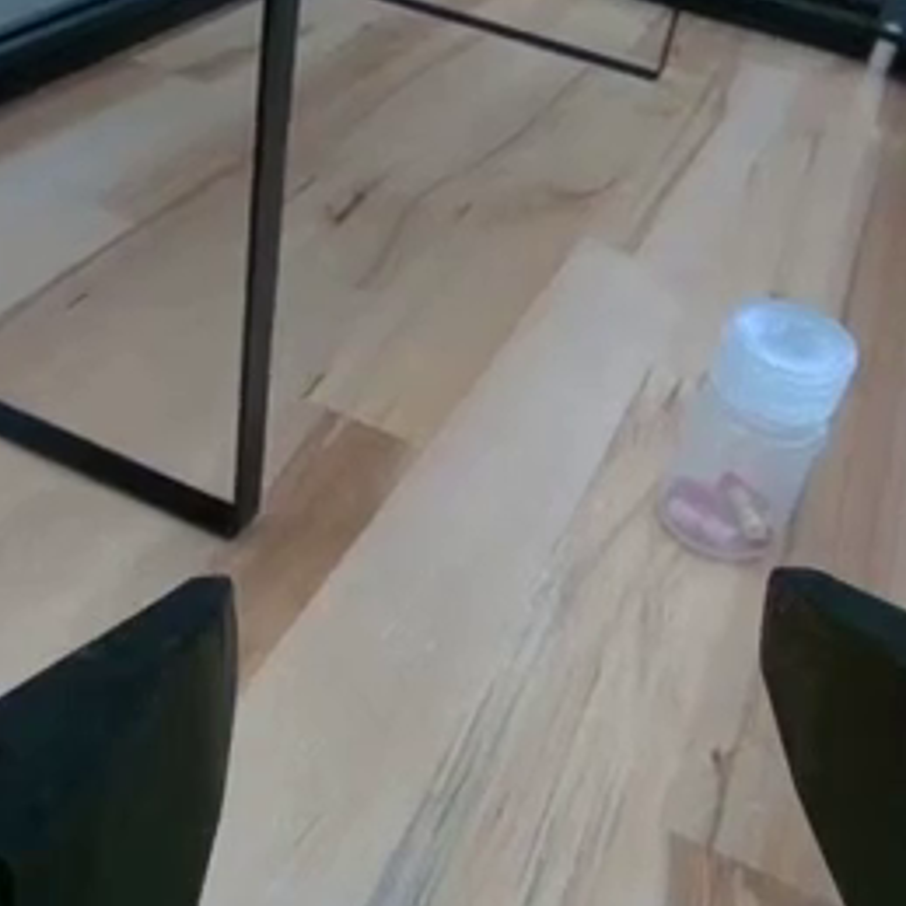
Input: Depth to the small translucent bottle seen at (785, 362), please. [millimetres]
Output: From where the picture was taken, the small translucent bottle seen at (785, 362) is about 266mm away.
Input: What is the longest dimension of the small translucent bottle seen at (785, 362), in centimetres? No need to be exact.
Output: Judging from the image, the small translucent bottle seen at (785, 362) is about 7cm long.
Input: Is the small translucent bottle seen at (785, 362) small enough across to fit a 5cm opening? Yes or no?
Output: yes
